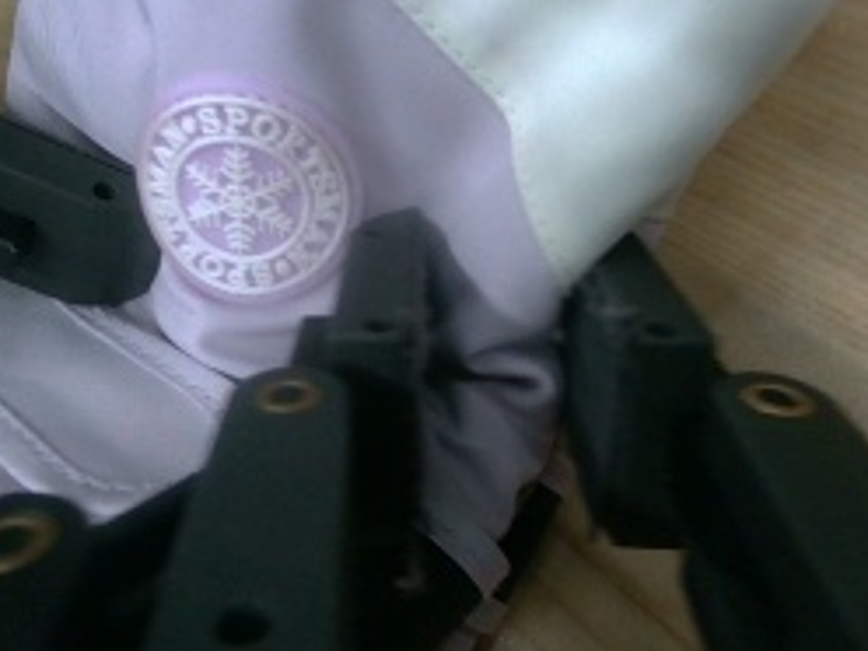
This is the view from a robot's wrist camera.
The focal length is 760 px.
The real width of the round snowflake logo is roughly 2.5 cm.
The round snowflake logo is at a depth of 9.0 cm.
